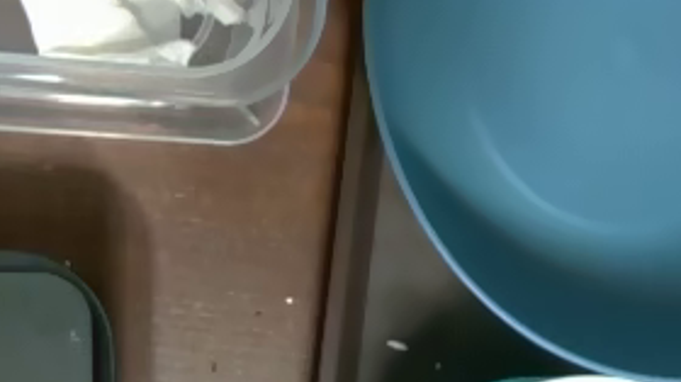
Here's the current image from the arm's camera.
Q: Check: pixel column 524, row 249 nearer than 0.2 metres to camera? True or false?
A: False
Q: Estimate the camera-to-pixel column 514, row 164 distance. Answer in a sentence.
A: The camera sees pixel column 514, row 164 at a depth of 0.263 metres.
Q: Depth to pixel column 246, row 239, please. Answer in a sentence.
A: The depth of pixel column 246, row 239 is 0.250 metres.
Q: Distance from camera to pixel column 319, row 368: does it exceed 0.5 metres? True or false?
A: False
